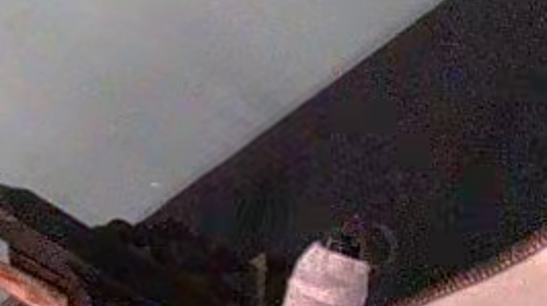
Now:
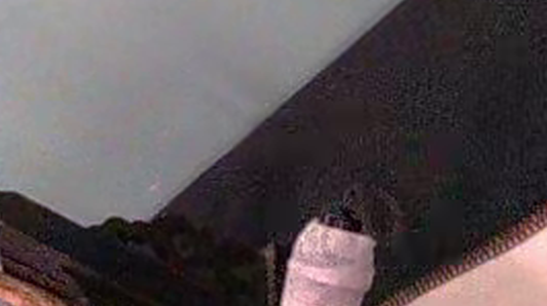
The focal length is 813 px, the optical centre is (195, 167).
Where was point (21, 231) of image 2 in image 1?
[31, 226]
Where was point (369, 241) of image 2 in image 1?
[365, 266]
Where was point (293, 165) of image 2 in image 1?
[288, 178]
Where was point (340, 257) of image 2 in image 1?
[338, 280]
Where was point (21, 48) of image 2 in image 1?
[34, 45]
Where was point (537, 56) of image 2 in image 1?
[529, 95]
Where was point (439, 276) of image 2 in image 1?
[421, 296]
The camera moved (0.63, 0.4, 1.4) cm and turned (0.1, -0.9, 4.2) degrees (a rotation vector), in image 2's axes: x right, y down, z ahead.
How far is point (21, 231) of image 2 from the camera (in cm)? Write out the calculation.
Same point in image 1: (31, 226)
Lens distortion: small
Corrected for the turn = (31, 226) rotated by (-0.1, 0.9, -4.2) degrees = (49, 239)
Parallax in x = 49 - 21 = 28 px
Pixels from centre = 49 - 195 = -146 px
Depth = (focal length * move right - pixels from centre * move ahead) / parallax = (813 * 0.63 - (-146) * 1.4) / 28 = (512.19 - (-204.4)) / 28 = 716.59 / 28 = 25.6 cm
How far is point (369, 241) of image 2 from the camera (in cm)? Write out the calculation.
Same point in image 1: (365, 266)
Lens distortion: small
Corrected for the turn = (365, 266) rotated by (-0.1, 0.9, -4.2) degrees = (385, 255)
Parallax in x = 385 - 369 = 16 px
Pixels from centre = 385 - 195 = 190 px
Depth = (focal length * move right - pixels from centre * move ahead) / parallax = (813 * 0.63 - 190 * 1.4) / 16 = (512.19 - 266) / 16 = 246.19 / 16 = 15.4 cm
